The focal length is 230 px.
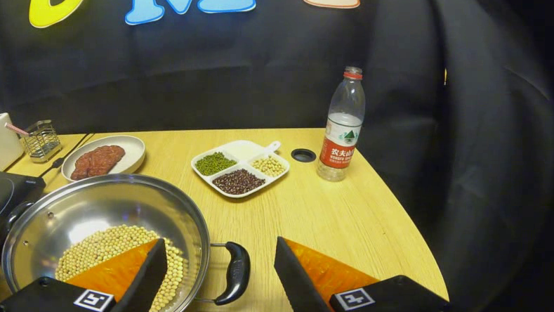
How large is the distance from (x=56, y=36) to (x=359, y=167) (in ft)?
3.22

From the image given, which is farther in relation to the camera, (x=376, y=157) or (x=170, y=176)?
(x=376, y=157)

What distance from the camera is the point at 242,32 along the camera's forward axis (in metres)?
0.50

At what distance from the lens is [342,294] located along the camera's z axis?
0.08 m

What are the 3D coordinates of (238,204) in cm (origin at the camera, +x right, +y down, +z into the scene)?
(-6.0, 8.9, 35.3)

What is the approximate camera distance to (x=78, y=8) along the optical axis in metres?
0.32

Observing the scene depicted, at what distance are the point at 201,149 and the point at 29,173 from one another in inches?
18.96

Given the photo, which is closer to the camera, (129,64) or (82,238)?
(82,238)

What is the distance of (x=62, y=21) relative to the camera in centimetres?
32.5

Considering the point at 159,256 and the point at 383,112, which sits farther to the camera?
the point at 383,112

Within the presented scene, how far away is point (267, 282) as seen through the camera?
0.762 feet

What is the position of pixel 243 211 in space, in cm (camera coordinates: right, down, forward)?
(-4.8, 9.9, 33.9)

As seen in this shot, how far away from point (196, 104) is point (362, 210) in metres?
0.51

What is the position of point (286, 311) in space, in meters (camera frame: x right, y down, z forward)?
(0.026, 0.195, 0.196)

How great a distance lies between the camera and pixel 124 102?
54.0cm

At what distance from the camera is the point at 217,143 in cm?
53.6

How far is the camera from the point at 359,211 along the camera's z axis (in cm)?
35.6

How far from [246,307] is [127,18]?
75.4 cm

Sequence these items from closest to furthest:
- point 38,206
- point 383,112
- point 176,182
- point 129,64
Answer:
1. point 38,206
2. point 176,182
3. point 129,64
4. point 383,112

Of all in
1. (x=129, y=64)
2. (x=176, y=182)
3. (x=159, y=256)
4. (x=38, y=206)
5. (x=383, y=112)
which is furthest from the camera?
(x=383, y=112)

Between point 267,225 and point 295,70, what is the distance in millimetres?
457

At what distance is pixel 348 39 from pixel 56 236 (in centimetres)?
80.6

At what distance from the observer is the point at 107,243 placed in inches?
8.75
